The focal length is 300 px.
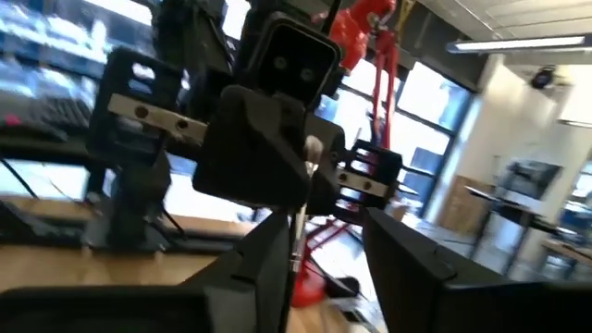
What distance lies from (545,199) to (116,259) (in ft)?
11.011

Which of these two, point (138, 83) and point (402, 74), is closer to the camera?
point (138, 83)

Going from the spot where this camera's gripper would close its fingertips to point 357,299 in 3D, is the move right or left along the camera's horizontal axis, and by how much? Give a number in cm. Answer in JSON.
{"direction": "right", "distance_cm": 9.5}

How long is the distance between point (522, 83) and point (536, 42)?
7.506ft

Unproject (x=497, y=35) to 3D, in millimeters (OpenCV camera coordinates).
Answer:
(2676, -1790, 4071)

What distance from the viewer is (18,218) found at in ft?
1.447

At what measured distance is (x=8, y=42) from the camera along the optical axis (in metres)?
2.633

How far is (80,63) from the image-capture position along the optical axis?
2843 millimetres

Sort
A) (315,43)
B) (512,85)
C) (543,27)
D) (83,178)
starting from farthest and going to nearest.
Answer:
(512,85) > (543,27) > (83,178) > (315,43)

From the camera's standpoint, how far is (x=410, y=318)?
6.9 centimetres

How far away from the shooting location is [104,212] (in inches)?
21.11

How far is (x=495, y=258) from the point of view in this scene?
3452 mm

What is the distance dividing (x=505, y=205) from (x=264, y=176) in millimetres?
3457

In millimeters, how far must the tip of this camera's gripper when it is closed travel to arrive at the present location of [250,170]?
47

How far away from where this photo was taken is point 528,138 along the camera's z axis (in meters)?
4.711

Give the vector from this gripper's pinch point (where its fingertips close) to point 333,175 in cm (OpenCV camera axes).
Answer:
(0.7, -1.3, 6.3)

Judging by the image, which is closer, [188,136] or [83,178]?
[188,136]

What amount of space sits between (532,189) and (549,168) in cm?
23.1

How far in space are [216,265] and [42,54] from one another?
371.1cm

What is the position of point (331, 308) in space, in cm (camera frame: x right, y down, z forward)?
(5.5, 26.1, 54.9)

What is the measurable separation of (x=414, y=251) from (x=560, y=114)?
581.6cm

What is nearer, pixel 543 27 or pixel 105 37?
pixel 105 37

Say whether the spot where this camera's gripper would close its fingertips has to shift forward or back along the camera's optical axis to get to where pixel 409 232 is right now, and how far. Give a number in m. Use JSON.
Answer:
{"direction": "back", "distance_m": 0.028}

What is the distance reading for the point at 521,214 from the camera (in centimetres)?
279.7

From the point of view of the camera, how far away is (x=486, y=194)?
3.090 meters

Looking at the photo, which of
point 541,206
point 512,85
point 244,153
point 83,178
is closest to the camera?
point 244,153

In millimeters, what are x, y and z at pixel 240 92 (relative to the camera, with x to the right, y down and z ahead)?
(-31, -37, 148)
